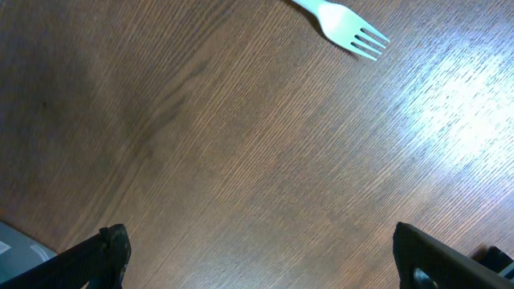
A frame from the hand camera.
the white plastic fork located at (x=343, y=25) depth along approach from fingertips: 6.1 in
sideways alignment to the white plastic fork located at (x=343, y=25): Right 2.7 in
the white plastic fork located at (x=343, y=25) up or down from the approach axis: Up
